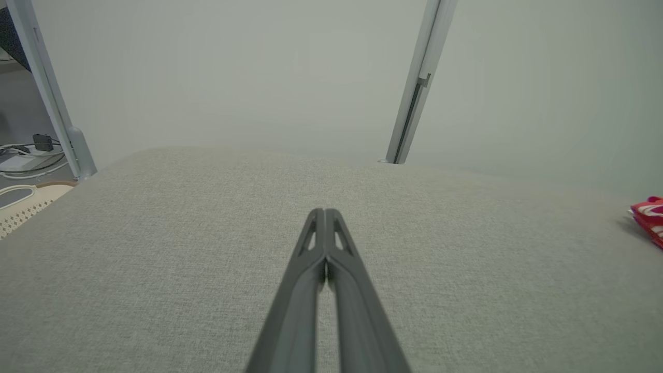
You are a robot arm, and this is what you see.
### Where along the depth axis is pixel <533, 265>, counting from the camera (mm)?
272mm

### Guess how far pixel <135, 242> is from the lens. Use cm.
24.2cm

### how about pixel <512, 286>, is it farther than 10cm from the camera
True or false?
true

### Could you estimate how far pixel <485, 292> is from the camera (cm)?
23.5cm

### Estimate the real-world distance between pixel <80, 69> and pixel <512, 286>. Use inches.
41.7in

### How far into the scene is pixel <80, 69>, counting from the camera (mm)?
659mm

